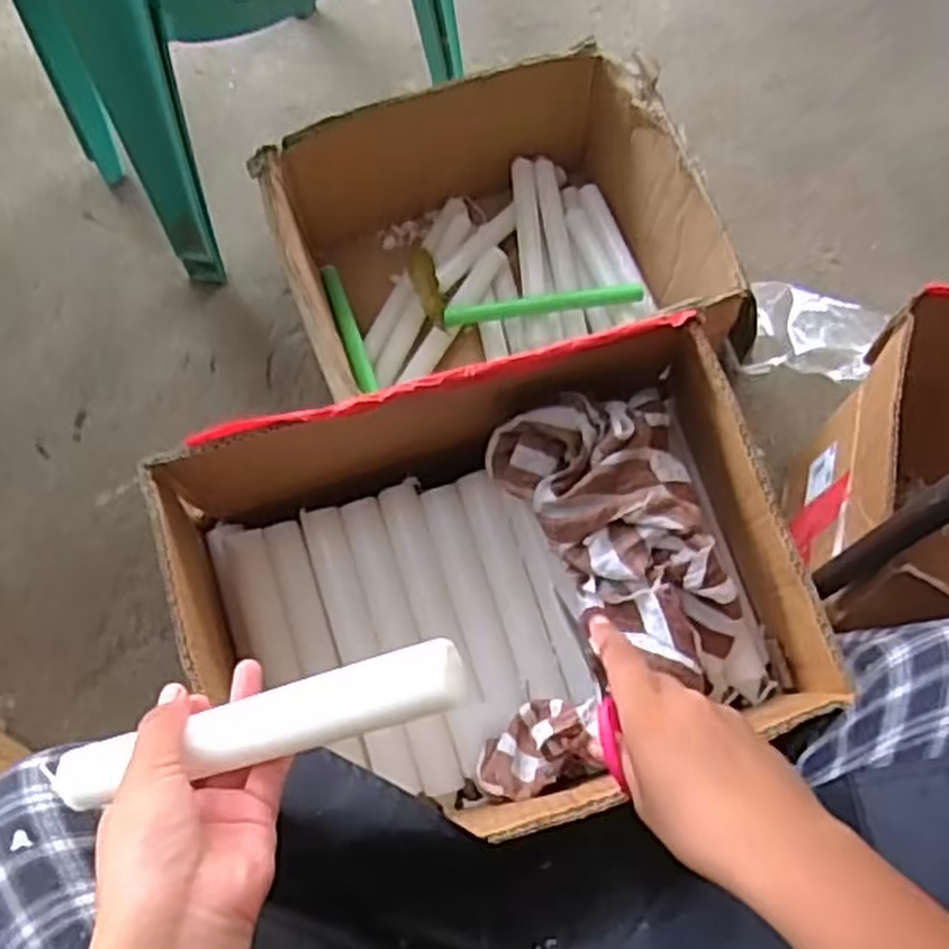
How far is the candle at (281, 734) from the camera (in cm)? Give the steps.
Edges: (54, 792), (464, 666)
Physical size ~ 19.4 cm
Size in the image = sqrt((464 - 54)**2 + (792 - 666)**2) = 429 px
Focal length ~ 870 px
Depth = focal length * physical size / size in the image = 870 * 19.4 / 429 = 39.3 cm
